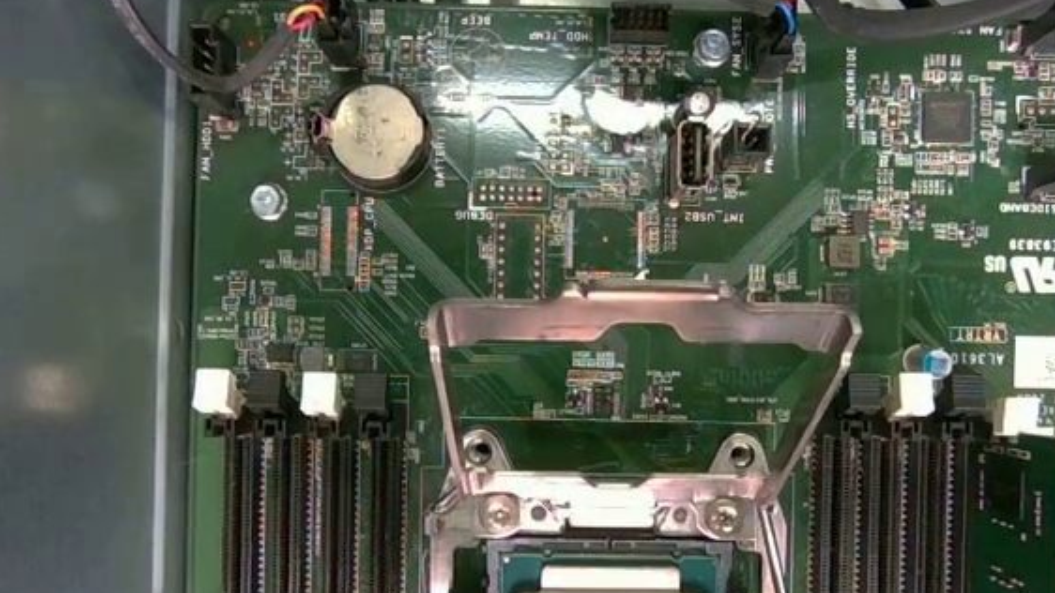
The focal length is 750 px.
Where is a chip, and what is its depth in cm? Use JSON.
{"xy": [947, 111], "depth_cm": 16.0}
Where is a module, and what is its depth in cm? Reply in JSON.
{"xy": [947, 201], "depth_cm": 16.0}
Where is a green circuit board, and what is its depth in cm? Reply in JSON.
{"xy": [885, 205], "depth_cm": 16.0}
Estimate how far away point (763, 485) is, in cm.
15.9
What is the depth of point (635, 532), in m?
0.16
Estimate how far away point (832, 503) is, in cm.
15.7
